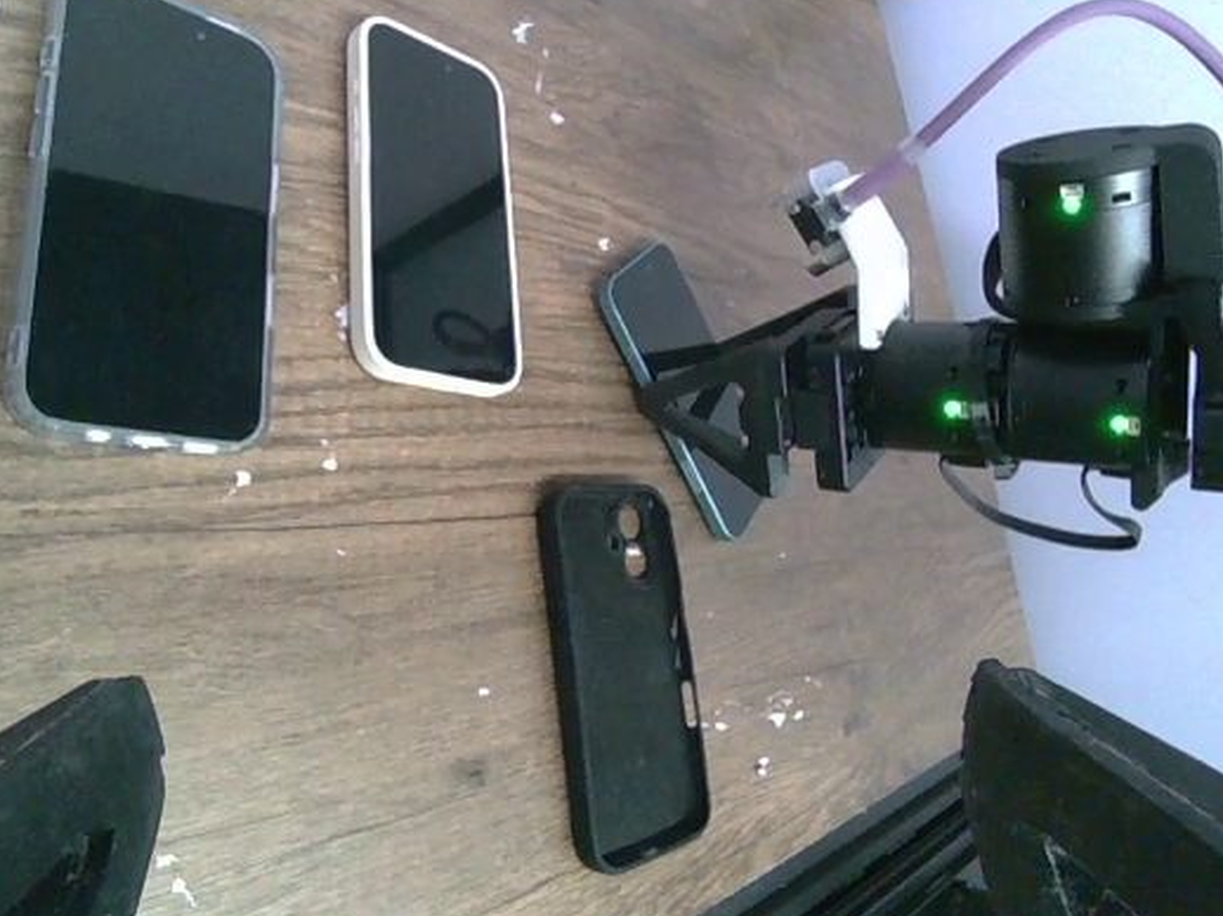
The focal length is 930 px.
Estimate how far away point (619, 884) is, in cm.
36.6
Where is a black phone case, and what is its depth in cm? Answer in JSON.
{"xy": [636, 770], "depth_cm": 37.9}
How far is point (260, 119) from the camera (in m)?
0.32
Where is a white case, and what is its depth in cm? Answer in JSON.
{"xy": [360, 121], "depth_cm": 35.2}
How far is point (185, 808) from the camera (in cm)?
25.8
